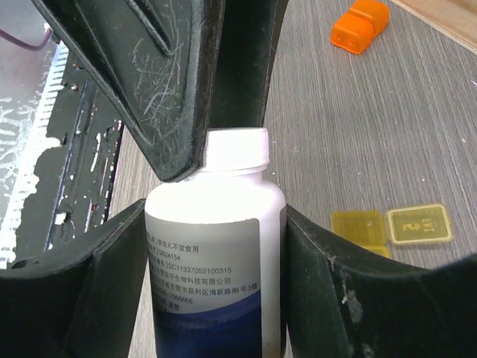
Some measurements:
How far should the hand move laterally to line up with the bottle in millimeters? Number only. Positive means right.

+3

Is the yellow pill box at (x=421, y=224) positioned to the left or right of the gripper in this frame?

right

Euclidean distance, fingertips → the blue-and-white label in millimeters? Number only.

54

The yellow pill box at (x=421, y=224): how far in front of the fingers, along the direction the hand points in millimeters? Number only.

38

